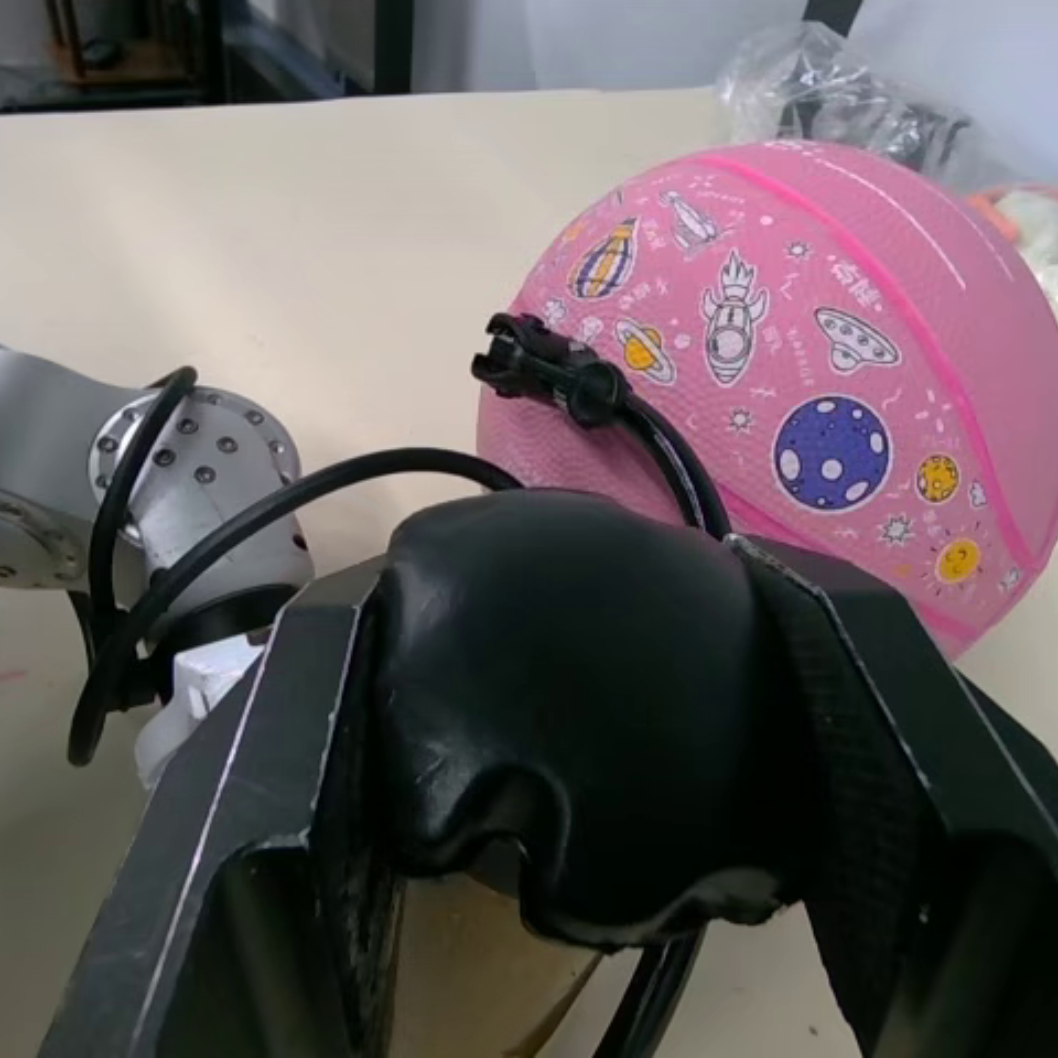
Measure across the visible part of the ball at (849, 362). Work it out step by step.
Physical size ≈ 15.4 cm
Opposite edges: (650, 171), (1047, 553)
Size in the image = √((1047 - 650)² + (553 - 171)²) = 551 px
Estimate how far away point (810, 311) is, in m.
0.20
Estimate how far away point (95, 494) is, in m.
0.24
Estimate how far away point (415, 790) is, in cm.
6.6
